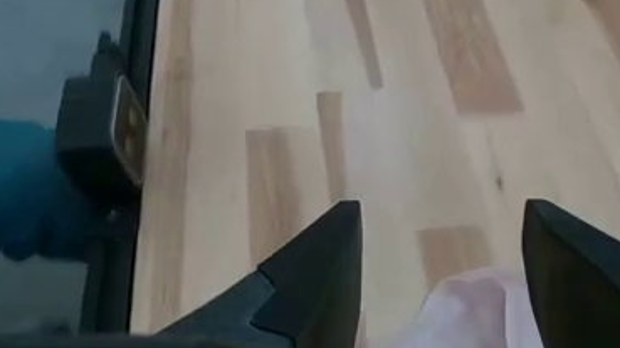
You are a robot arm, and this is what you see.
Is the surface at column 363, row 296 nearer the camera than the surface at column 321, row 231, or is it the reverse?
The surface at column 321, row 231.
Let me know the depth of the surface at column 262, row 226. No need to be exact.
Approx. 29 centimeters.
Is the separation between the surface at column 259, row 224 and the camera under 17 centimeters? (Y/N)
N.
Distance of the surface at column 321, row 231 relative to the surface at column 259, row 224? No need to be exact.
Approx. 20 centimeters.
